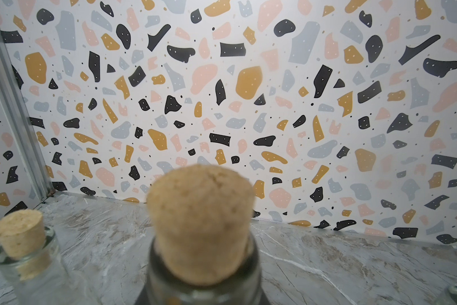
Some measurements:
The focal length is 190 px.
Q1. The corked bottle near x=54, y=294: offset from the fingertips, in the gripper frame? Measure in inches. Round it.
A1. Shift 4 inches to the left, 2 inches down and 1 inch forward.

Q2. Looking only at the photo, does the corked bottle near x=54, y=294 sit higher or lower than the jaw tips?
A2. In the photo, the corked bottle near x=54, y=294 appears lower than the jaw tips.

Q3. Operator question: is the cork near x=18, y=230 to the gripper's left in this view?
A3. yes

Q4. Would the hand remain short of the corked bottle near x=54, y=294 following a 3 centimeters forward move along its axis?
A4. no

